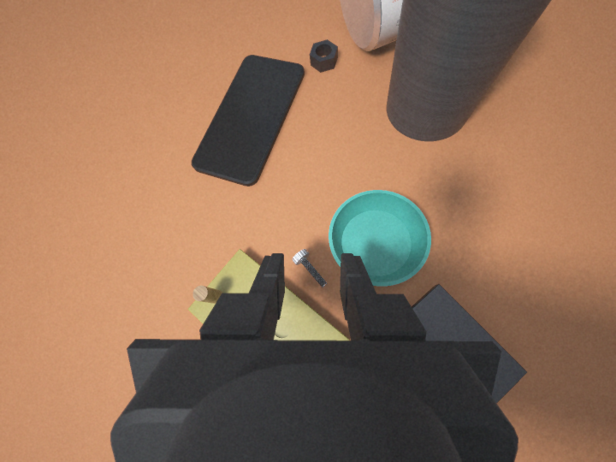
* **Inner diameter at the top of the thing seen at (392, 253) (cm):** 7.1
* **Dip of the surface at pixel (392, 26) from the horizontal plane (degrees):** 87
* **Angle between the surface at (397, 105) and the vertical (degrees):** 2
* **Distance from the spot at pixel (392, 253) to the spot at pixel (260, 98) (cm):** 19.7
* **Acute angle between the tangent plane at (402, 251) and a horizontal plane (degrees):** 0
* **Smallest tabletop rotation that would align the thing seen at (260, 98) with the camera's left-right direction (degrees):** 70
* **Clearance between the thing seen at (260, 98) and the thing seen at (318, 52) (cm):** 1.0
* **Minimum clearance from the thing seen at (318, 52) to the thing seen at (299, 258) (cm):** 19.0
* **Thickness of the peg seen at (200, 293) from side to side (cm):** 1.1
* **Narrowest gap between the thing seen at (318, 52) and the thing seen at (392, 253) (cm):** 15.1
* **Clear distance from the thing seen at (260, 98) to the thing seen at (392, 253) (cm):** 8.3
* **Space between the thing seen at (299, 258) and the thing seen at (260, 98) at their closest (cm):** 8.0
